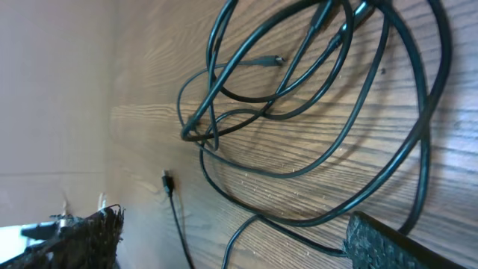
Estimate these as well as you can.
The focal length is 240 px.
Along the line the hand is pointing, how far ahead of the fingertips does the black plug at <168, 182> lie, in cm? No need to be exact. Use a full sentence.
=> Ignoring sideways offset, the black plug at <168, 182> is ahead of the fingertips along the tool axis by 26 centimetres.
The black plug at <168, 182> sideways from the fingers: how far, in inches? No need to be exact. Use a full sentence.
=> Lining my fingers up with the black plug at <168, 182> takes a sideways move of 5 inches left.
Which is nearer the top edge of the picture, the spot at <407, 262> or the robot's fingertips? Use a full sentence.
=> The robot's fingertips are nearer the top of the picture than the spot at <407, 262>.
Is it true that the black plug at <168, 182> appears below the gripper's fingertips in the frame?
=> No.
